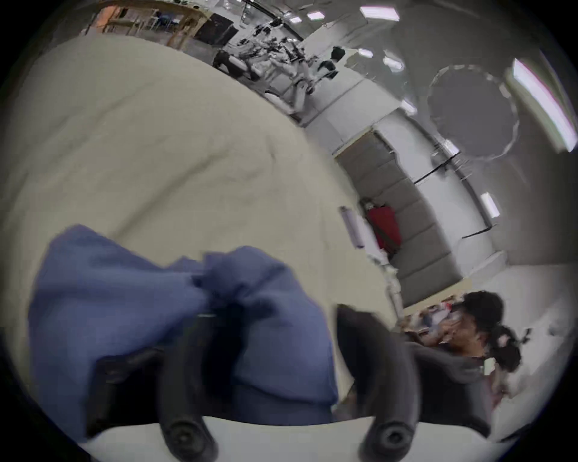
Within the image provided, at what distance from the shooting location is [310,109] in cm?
291.9

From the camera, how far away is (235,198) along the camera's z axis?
215 mm

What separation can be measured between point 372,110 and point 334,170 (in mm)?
2340

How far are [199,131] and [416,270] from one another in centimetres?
97.5

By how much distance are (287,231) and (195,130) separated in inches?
8.91

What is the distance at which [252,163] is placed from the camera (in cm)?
29.0

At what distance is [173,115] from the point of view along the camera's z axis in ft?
0.620

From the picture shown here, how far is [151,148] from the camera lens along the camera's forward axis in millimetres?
142

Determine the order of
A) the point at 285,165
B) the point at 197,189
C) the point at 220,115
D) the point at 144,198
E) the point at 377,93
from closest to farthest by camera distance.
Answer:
the point at 144,198, the point at 197,189, the point at 220,115, the point at 285,165, the point at 377,93

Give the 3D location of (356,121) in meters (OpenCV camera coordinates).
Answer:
(1.111, -1.812, 2.300)

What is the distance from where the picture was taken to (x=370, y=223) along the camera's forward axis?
758mm

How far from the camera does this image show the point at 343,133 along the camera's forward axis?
2.459 m

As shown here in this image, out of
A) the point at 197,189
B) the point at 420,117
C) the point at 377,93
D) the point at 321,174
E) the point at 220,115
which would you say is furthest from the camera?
the point at 420,117

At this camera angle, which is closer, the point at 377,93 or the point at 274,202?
the point at 274,202

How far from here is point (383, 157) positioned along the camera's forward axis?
92.1 centimetres

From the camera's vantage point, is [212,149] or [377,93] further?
[377,93]

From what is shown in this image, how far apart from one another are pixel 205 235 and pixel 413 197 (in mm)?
987

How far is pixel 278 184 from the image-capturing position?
12.84 inches

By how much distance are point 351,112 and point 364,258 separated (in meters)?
2.924

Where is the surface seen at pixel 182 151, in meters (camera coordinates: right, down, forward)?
(-0.138, -0.103, 0.178)

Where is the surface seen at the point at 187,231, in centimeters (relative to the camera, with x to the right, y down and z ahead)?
(-9.6, 0.0, 14.3)

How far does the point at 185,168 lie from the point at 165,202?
0.194 feet
